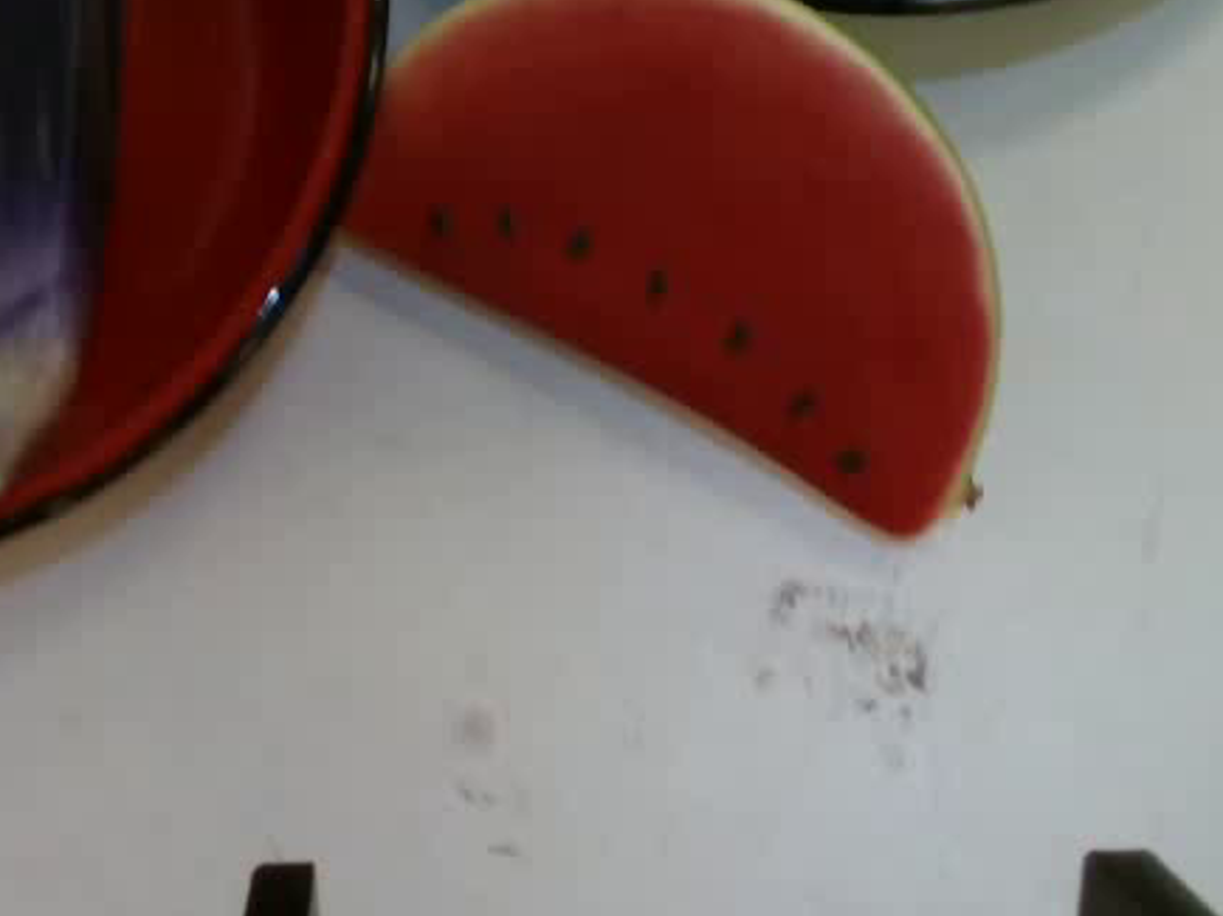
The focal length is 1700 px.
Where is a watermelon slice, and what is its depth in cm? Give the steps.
Pixel: (641, 156)
Edges: (426, 37), (995, 353)
Apparent span = √((995 − 426)² + (353 − 37)²) = 651 px
Real span ≈ 12.4 cm
Depth = focal length × real span / apparent span = 1700 × 12.4 / 651 = 32.4 cm
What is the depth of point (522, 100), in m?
0.331
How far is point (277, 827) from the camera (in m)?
0.360
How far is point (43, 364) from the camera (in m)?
0.346
